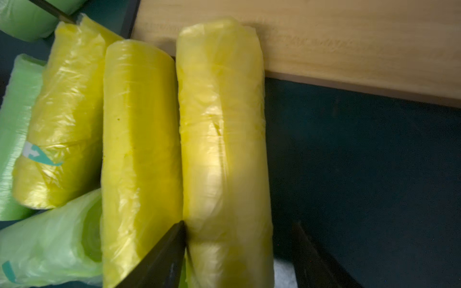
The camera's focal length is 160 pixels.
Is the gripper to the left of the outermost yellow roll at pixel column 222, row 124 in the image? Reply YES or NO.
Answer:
NO.
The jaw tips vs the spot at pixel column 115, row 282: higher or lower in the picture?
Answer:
Higher.
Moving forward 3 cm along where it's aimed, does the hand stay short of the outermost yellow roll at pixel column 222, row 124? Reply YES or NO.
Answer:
NO.
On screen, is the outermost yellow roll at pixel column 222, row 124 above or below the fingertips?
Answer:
Above.
